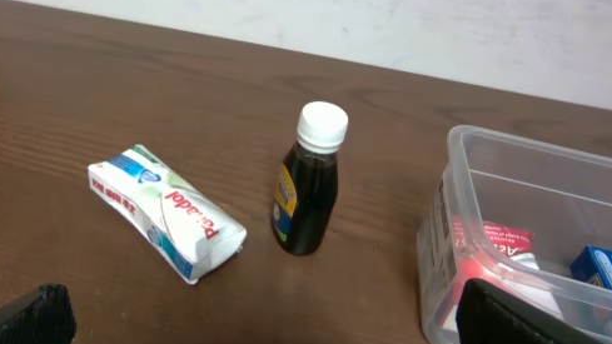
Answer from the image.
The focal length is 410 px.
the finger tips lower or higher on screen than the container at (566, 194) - lower
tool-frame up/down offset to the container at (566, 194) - down 7.7 cm
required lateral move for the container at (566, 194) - right
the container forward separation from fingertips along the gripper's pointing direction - 17.7 cm
